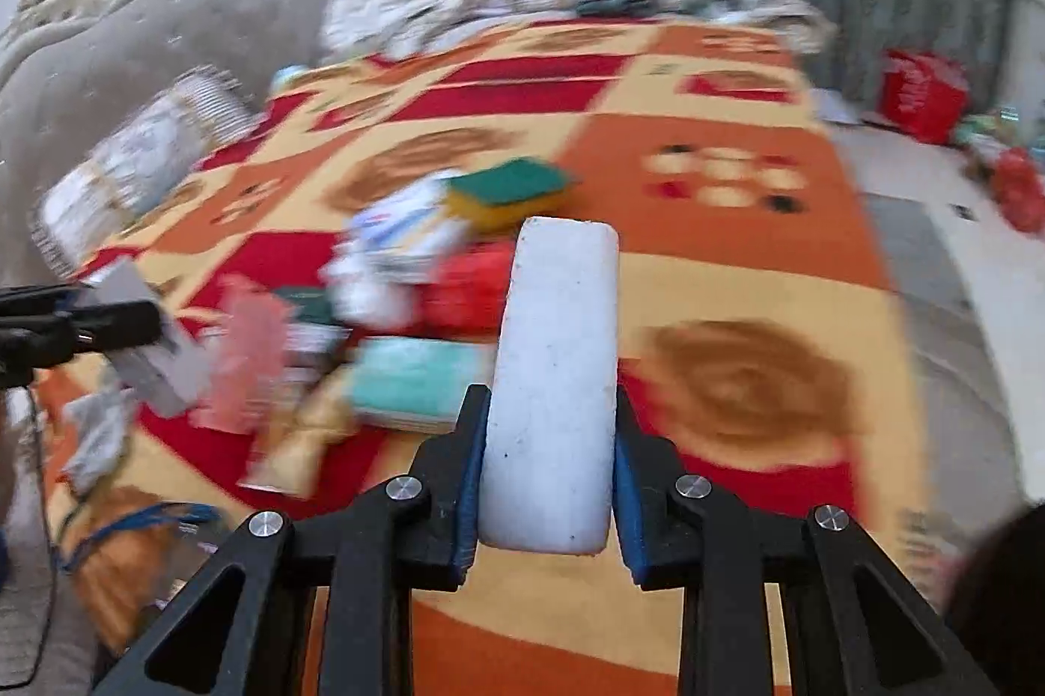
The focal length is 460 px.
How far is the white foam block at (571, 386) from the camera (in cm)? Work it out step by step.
True span ≈ 2.9 cm
Edges: (493, 381), (615, 390)
Span in the image = √((615 - 493)² + (390 - 381)²) = 122 px
Depth = focal length × true span / span in the image = 460 × 2.9 / 122 = 10.9 cm
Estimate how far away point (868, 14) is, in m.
1.335
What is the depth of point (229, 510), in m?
0.216
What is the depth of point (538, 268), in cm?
12.3
